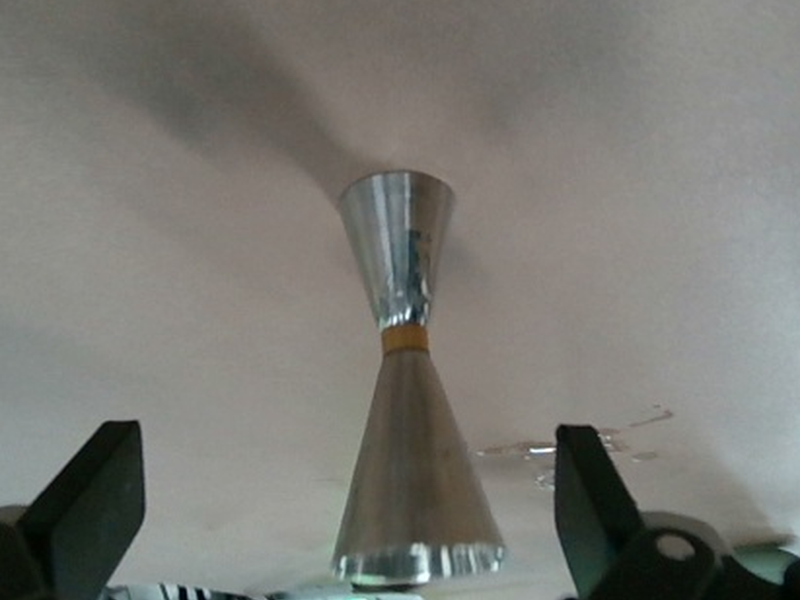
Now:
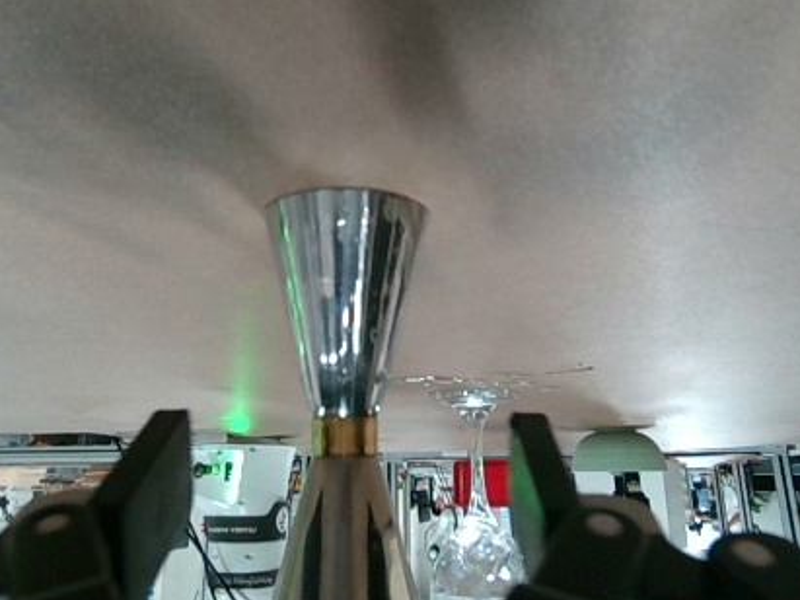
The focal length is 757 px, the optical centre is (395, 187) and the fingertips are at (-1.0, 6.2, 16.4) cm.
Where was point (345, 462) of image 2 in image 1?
[395, 360]
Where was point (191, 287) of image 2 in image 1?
[294, 315]
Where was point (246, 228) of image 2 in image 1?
[326, 231]
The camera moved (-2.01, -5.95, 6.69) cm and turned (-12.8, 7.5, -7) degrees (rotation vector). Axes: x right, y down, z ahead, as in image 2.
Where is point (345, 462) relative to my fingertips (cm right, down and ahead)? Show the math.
Same point in image 1: (395, 360)
Lens distortion: small
With the camera's turn undone = (395, 360) rotated by (12.8, -7.5, 7) degrees = (286, 182)
Disparity in y = 182 - 462 = -280 px
Pixels from centre = 182 - 187 = -5 px
Depth = (focal length * move down - pixels from centre * move ahead) / disparity = (757 * (-5.95) - (-5) * 6.69) / (-280) = (-4504.15 - (-33.45)) / (-280) = -4470.7 / (-280) = 16.0 cm
Right of the camera = (x - centre x) * depth / focal length = (345 - 395) * 16.0 / 757 = -1.1 cm
Down from the camera = (y - centre y) * depth / focal length = (462 - 187) * 16.0 / 757 = 5.8 cm
From the fingertips = (right, down, depth) - fingertips = (-1.1, 5.8, 16.0) - (-1.0, 6.2, 16.4) = (-0.1, -0.4, -0.4) cm
Is that point where the fingertips would close? yes
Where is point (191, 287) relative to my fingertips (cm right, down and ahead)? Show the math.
Same point in image 1: (294, 315)
Lens distortion: small
With the camera's turn undone = (294, 315) rotated by (12.8, -7.5, 7) degrees = (187, 126)
Disparity in y = 126 - 287 = -161 px
Pixels from centre = 126 - 187 = -61 px
Depth = (focal length * move down - pixels from centre * move ahead) / disparity = (757 * (-5.95) - (-61) * 6.69) / (-161) = (-4504.15 - (-408.09)) / (-161) = -4096.06 / (-161) = 25.4 cm
Right of the camera = (x - centre x) * depth / focal length = (191 - 395) * 25.4 / 757 = -6.8 cm
Down from the camera = (y - centre y) * depth / focal length = (287 - 187) * 25.4 / 757 = 3.4 cm
From the fingertips = (right, down, depth) - fingertips = (-6.8, 3.4, 25.4) - (-1.0, 6.2, 16.4) = (-5.8, -2.8, 9.0) cm
Is that point where the fingertips would close? no
